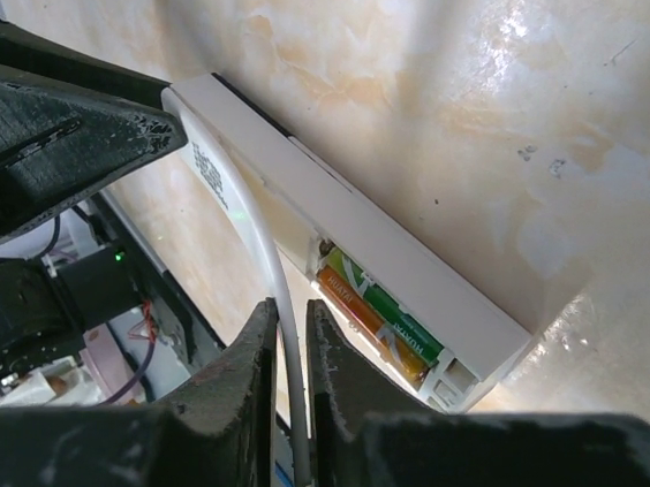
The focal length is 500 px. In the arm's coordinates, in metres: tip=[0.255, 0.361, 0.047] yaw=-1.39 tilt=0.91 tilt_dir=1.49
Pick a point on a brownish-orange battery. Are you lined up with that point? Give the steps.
Brownish-orange battery: at (371, 328)
Where the gripper would land if lowered straight down: (380, 259)
Gap right in the picture ≈ 0.020 m
Gap up in the picture ≈ 0.000 m
Picture right, in the arm's axes = (cos(yaw), sin(yaw)) = (cos(-1.39), sin(-1.39)) = (0.180, -0.984)
Picture up, in the arm's axes = (-sin(yaw), cos(yaw)) = (0.984, 0.180)
Move = gap right × picture right + gap up × picture up = 0.020 × (0.180, -0.984) + 0.000 × (0.984, 0.180) = (0.004, -0.020) m
New position = tip + move = (0.255, 0.361) + (0.004, -0.020) = (0.259, 0.341) m
Distance to move = √(0.004² + (-0.020)²) = 0.02040 m
Lined up (within 0.02 m)? 0.02040 ≥ 0.02, so no
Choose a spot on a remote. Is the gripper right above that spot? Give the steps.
Remote: at (373, 230)
Where the gripper would land if lowered straight down: (380, 259)
Gap right in the picture ≈ 0.006 m
Gap up in the picture ≈ 0.021 m
Picture right, in the arm's axes = (cos(yaw), sin(yaw)) = (cos(-1.39), sin(-1.39)) = (0.180, -0.984)
Picture up, in the arm's axes = (-sin(yaw), cos(yaw)) = (0.984, 0.180)
Move = gap right × picture right + gap up × picture up = 0.006 × (0.180, -0.984) + 0.021 × (0.984, 0.180) = (0.022, -0.002) m
New position = tip + move = (0.255, 0.361) + (0.022, -0.002) = (0.277, 0.359) m
Distance to move = √(0.022² + (-0.002)²) = 0.022 m
Lined up (within 0.02 m)? 0.022 ≥ 0.02, so no
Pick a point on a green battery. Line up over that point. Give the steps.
Green battery: at (392, 304)
Where the gripper would land if lowered straight down: (380, 259)
Gap right in the picture ≈ 0.023 m
Gap up in the picture ≈ 0.011 m (measured parallel to the ground, though from here the point appears below the landing spot)
Picture right, in the arm's axes = (cos(yaw), sin(yaw)) = (cos(-1.39), sin(-1.39)) = (0.180, -0.984)
Picture up, in the arm's axes = (-sin(yaw), cos(yaw)) = (0.984, 0.180)
Move = gap right × picture right + gap up × picture up = 0.023 × (0.180, -0.984) + 0.011 × (0.984, 0.180) = (0.015, -0.021) m
New position = tip + move = (0.255, 0.361) + (0.015, -0.021) = (0.270, 0.340) m
Distance to move = √(0.015² + (-0.021)²) = 0.026 m
Already lined up (within 0.02 m)? 0.026 ≥ 0.02, so no
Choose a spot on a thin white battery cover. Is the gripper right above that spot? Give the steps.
Thin white battery cover: at (254, 220)
Where the gripper would land if lowered straight down: (380, 259)
Gap right in the picture ≈ -0.019 m
Gap up in the picture ≈ 0.022 m
Picture right, in the arm's axes = (cos(yaw), sin(yaw)) = (cos(-1.39), sin(-1.39)) = (0.180, -0.984)
Picture up, in the arm's axes = (-sin(yaw), cos(yaw)) = (0.984, 0.180)
Move = gap right × picture right + gap up × picture up = -0.019 × (0.180, -0.984) + 0.022 × (0.984, 0.180) = (0.018, 0.023) m
New position = tip + move = (0.255, 0.361) + (0.018, 0.023) = (0.273, 0.384) m
Distance to move = √(0.018² + 0.023²) = 0.029 m
Lined up (within 0.02 m)? 0.029 ≥ 0.02, so no
